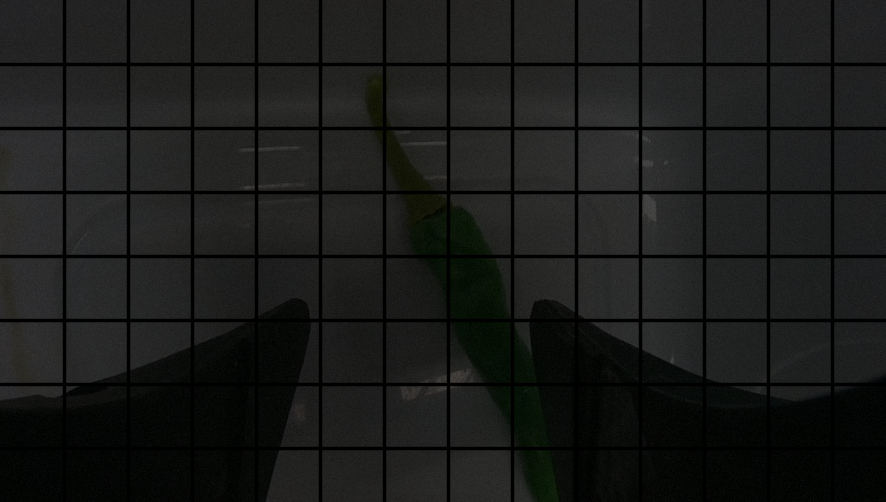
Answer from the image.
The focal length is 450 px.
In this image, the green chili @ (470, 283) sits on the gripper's right.
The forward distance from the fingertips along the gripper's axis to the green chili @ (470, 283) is 9 mm.
